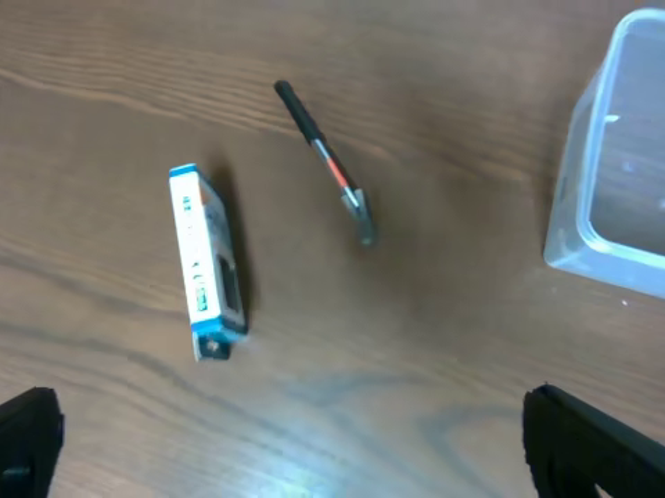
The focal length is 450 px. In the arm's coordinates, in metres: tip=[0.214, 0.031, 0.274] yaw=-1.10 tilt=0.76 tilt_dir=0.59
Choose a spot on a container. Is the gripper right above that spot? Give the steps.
Container: pixel (662, 181)
Going straight down, the gripper lands at: (341, 393)
Error right in the image ≈ 0.278 m
Error up in the image ≈ 0.176 m
Image right, in the arm's axes = (cos(yaw), sin(yaw)) = (cos(-1.10), sin(-1.10)) = (0.454, -0.891)
Image up, in the arm's axes = (-sin(yaw), cos(yaw)) = (0.891, 0.454)
Move = error right * image right + error up * image up = 0.278 * (0.454, -0.891) + 0.176 * (0.891, 0.454) = (0.283, -0.168) m
Target = tip + move = (0.214, 0.031) + (0.283, -0.168) = (0.497, -0.137) m
Distance to move = sqrt(0.283^2 + (-0.168)^2) = 0.329 m
Lined up (within 0.02 m)? 0.329 >= 0.02, so no
